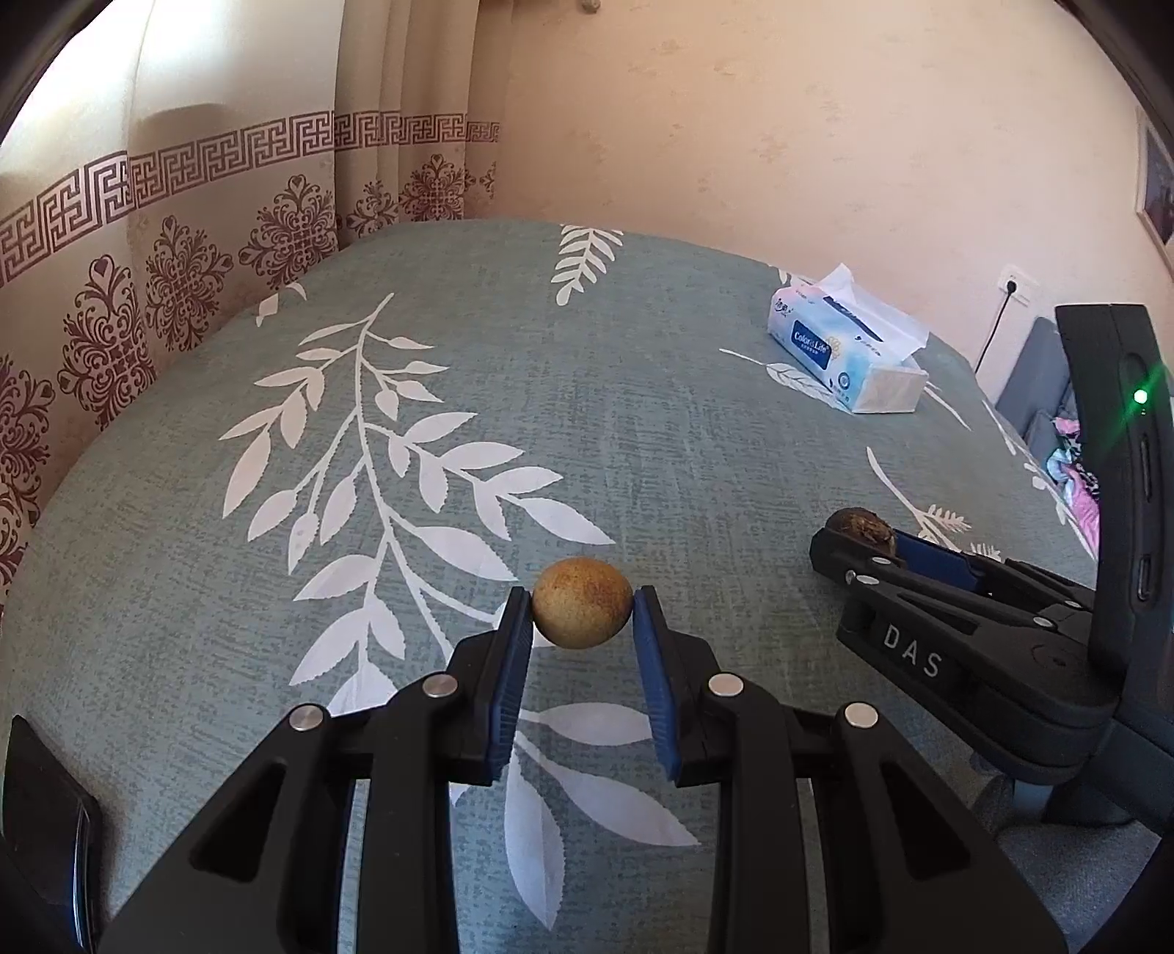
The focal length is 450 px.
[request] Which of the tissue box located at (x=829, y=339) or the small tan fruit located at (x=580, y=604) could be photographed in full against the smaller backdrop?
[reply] the small tan fruit
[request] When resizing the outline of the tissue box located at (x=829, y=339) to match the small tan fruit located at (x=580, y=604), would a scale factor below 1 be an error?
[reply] no
